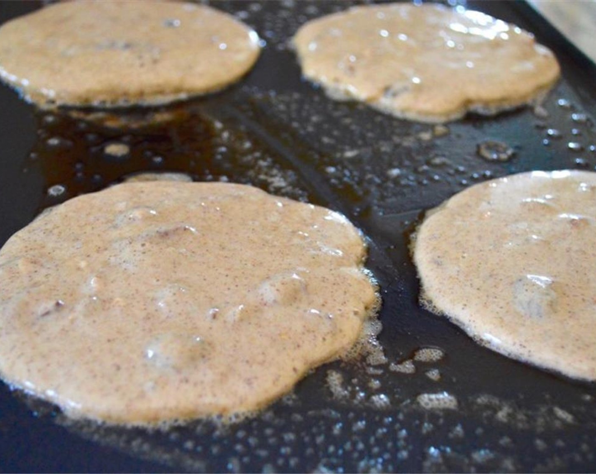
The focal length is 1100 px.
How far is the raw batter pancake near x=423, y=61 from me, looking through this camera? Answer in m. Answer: 0.456 m.
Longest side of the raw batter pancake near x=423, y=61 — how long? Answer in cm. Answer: 11.0 cm.
